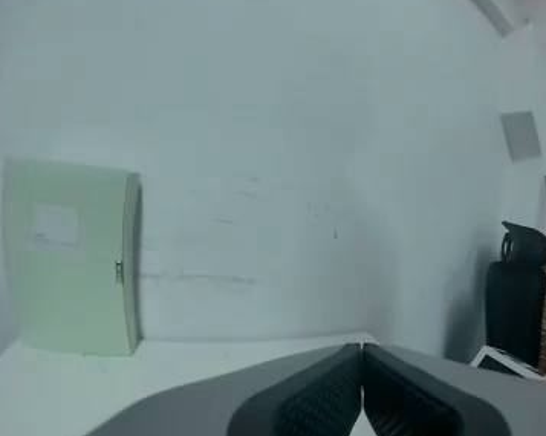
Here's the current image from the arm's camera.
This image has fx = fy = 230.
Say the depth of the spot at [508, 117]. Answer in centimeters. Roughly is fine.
59 cm
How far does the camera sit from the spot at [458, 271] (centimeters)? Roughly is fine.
62 cm
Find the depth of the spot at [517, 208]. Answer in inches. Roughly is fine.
25 in
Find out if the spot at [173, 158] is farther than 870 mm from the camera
No
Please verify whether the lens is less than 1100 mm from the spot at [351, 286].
Yes
